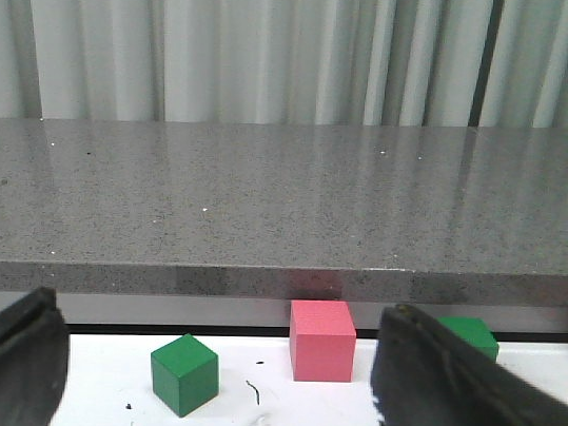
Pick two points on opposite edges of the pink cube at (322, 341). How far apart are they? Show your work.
Real span ≈ 8.2 cm
Edges: (322, 301), (322, 381)
Span in the image = 381 - 301 = 80 px
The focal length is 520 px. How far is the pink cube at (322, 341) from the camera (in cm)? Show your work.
Depth = focal length × real span / span in the image = 520 × 8.2 / 80 = 53.3 cm
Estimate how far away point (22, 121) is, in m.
1.146
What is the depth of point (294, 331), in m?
0.535
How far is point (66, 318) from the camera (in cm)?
61.3
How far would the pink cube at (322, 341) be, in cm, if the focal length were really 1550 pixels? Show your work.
Depth = focal length × real span / span in the image = 1550 × 8.2 / 80 = 158.9 cm
